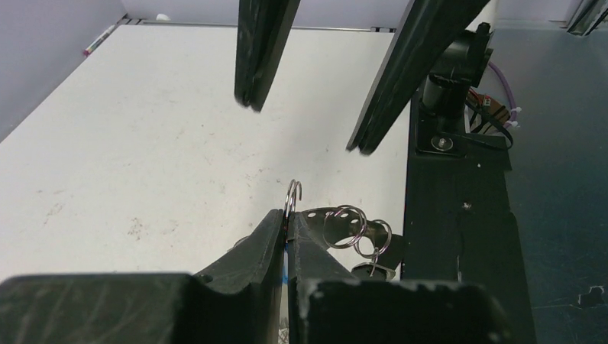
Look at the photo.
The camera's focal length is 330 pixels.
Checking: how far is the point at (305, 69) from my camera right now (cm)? 63.9 cm
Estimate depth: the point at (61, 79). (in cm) 71.3 cm
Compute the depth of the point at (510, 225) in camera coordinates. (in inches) 15.8 in
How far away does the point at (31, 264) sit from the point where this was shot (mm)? 424 mm
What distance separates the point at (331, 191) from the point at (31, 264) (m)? 0.411 m
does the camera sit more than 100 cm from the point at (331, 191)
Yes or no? no
